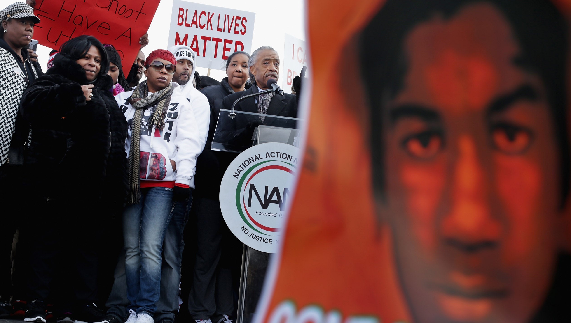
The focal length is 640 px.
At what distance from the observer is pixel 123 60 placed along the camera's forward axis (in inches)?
230

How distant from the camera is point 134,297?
408cm

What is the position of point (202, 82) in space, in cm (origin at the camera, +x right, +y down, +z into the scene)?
(-82, -79, 633)

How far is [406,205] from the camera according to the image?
138 cm

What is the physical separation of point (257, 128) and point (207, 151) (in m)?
0.76

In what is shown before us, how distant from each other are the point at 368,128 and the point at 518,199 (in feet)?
1.15

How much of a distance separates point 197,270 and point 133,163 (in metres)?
0.85

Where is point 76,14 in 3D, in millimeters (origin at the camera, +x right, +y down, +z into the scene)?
(-1909, -1340, 5757)

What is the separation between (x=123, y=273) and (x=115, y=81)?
1748 millimetres

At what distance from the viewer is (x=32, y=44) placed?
6244 mm

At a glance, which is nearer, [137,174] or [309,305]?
[309,305]

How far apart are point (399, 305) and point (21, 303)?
3143mm

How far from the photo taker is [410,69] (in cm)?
143

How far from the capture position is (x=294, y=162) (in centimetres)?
392

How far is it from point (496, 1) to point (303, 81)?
106 inches

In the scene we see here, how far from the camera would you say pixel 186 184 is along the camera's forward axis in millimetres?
4100

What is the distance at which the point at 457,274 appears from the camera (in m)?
1.35

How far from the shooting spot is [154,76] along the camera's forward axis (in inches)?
178

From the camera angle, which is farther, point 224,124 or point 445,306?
point 224,124

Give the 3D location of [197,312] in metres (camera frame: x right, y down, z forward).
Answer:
(-0.59, 1.00, 4.23)

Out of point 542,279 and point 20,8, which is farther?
point 20,8
